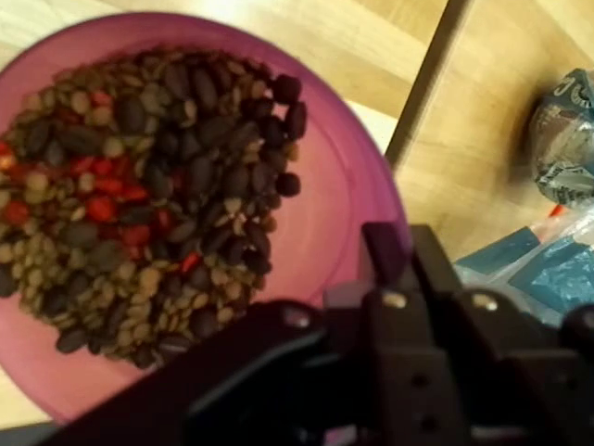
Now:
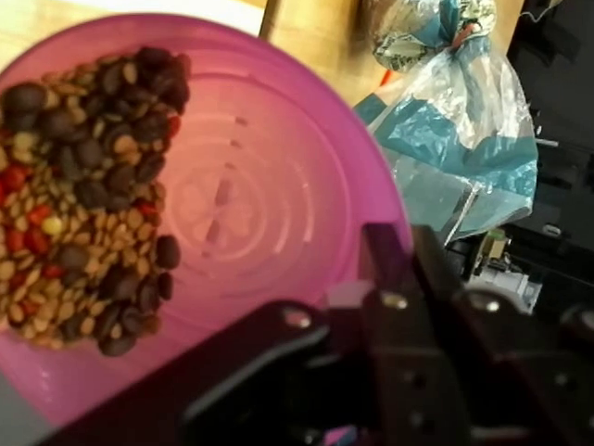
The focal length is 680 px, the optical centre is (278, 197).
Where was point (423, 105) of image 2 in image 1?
[583, 250]
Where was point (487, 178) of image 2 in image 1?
out of view
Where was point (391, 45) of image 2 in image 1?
[558, 176]
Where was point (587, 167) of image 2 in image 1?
out of view
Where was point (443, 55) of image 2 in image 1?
out of view
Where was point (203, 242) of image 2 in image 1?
hidden
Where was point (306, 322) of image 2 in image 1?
on the gripper
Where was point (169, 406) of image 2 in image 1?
on the gripper
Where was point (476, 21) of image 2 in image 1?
out of view
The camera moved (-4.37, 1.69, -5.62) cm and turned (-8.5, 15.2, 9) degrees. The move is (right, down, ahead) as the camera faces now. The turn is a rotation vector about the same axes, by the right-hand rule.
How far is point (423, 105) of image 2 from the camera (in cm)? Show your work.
Same point in image 1: (583, 250)
Lens distortion: small
Corrected for the turn = (583, 250) rotated by (8.5, -15.2, -9) degrees = (383, 117)
Shift in x = 383 − 423 = -40 px
Pixels from centre = 383 − 278 = 105 px
Depth = (focal length × move right − pixels from centre × move ahead) ÷ shift = (680 × (-4.37) − 105 × (-5.62)) ÷ (-40) = (-2971.6 − (-590.1)) ÷ (-40) = -2381.5 ÷ (-40) = 59.5 cm
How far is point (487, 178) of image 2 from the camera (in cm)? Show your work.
Same point in image 1: out of view, so can't triangulate
Estimated depth ≈ 56.3 cm
